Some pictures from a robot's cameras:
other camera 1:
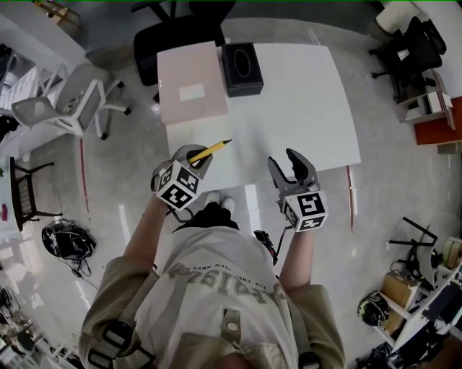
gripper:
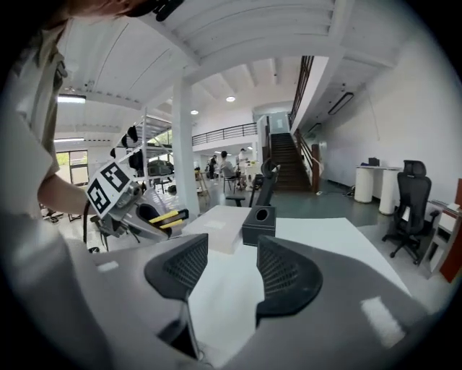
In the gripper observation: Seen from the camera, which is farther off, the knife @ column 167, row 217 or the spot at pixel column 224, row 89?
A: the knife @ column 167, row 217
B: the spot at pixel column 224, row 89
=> B
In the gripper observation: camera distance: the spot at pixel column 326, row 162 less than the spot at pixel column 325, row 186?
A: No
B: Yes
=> A
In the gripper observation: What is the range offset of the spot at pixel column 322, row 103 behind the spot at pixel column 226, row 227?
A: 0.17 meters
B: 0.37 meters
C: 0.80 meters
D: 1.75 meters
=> D
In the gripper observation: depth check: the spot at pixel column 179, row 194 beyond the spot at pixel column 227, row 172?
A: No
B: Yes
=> A
